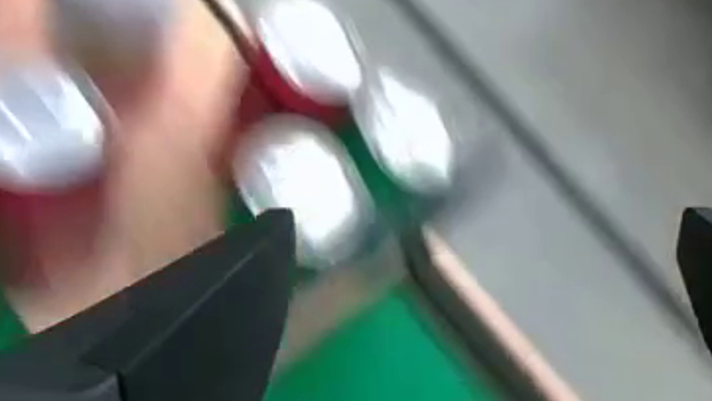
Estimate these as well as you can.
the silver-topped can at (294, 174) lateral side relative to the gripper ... left
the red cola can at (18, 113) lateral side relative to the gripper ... left
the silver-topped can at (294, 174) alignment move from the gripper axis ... left by 7.4cm; down by 6.0cm
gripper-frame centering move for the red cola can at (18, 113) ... left by 17.2cm; down by 2.4cm
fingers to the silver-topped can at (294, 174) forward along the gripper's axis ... 15.7cm
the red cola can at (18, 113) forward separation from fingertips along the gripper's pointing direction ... 13.3cm
